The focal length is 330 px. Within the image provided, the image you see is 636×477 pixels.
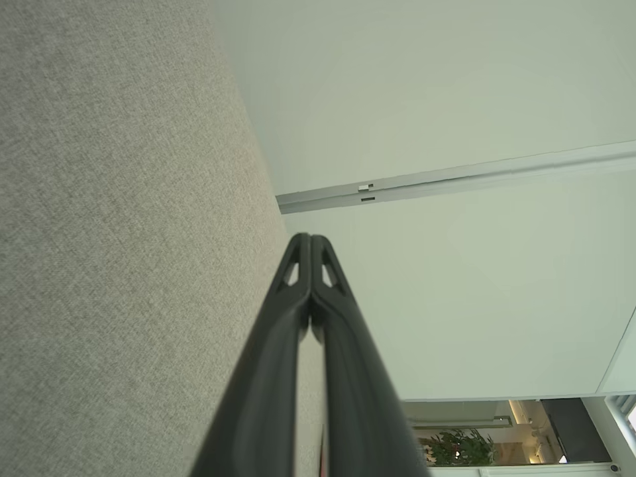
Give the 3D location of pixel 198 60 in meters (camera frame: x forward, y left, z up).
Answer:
(0.264, 0.101, 0.151)

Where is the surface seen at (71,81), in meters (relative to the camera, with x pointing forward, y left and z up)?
(0.141, 0.116, 0.074)

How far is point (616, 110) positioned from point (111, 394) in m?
0.803

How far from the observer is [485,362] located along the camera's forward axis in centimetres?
105.5

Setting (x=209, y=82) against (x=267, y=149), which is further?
(x=267, y=149)

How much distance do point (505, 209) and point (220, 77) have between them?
66.5 centimetres

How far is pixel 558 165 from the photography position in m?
0.646

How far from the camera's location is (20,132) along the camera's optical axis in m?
0.117

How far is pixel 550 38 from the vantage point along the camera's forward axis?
506mm

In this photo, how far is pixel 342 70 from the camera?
0.574 meters

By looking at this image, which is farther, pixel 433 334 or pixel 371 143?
pixel 433 334

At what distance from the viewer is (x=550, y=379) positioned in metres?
1.075

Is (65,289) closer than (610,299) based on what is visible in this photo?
Yes

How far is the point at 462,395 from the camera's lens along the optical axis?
3.851ft

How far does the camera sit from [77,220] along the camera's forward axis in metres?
0.139

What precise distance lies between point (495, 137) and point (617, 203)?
0.318 meters

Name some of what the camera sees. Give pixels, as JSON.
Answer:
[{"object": "potted plant", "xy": [458, 447]}]

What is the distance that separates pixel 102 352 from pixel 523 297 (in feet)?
3.216
